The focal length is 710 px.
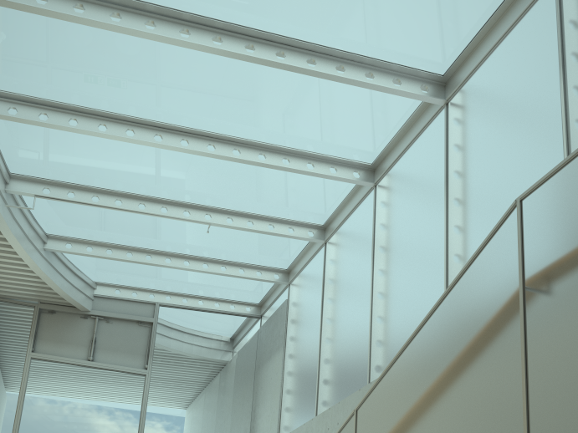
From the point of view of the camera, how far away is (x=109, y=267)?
1203 centimetres

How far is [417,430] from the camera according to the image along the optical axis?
3135 mm

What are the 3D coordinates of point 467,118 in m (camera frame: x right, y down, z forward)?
(1.68, -0.89, 7.08)

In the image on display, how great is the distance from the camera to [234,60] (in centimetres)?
745

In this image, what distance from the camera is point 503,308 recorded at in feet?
8.99

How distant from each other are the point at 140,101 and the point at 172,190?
185 centimetres

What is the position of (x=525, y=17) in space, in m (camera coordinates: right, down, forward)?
(1.98, -1.60, 6.50)

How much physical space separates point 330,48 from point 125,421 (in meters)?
7.35

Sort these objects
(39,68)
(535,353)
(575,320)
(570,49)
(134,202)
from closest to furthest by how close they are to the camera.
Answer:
(575,320) < (535,353) < (570,49) < (39,68) < (134,202)

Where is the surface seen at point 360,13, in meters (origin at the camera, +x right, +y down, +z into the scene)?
(0.63, -1.73, 6.88)

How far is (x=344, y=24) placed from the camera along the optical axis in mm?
7002

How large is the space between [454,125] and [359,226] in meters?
2.31

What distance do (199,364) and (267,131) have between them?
556cm

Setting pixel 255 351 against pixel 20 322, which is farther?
pixel 255 351

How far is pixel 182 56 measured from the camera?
7406 millimetres

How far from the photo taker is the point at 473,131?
22.6ft

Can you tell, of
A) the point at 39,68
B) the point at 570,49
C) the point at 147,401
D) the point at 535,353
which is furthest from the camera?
the point at 147,401

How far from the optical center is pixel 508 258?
110 inches

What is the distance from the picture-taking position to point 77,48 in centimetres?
733

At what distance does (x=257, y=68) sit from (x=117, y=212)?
12.1ft

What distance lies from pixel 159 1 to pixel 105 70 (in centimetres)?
115

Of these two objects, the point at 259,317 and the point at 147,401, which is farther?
the point at 259,317

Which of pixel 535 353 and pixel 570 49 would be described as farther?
pixel 570 49
